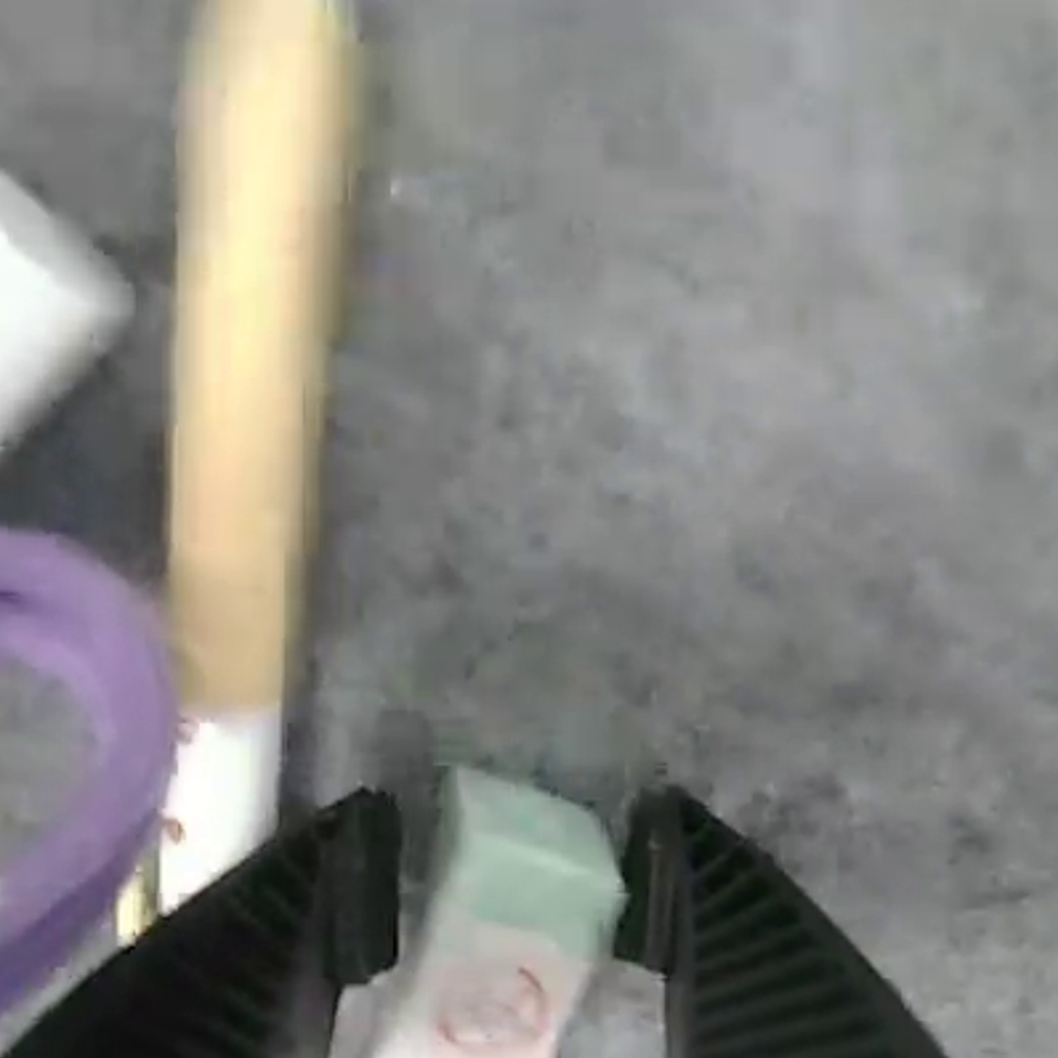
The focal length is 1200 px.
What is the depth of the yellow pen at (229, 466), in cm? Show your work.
Physical size ≈ 1.3 cm
Endpoints: (169, 462), (315, 474)
Size in the image = √((315 − 169)² + (474 − 462)²) = 146 px
Depth = focal length × physical size / size in the image = 1200 × 1.3 / 146 = 10.7 cm
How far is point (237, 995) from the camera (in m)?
0.098
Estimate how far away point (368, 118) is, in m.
0.111
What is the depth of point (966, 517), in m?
0.118
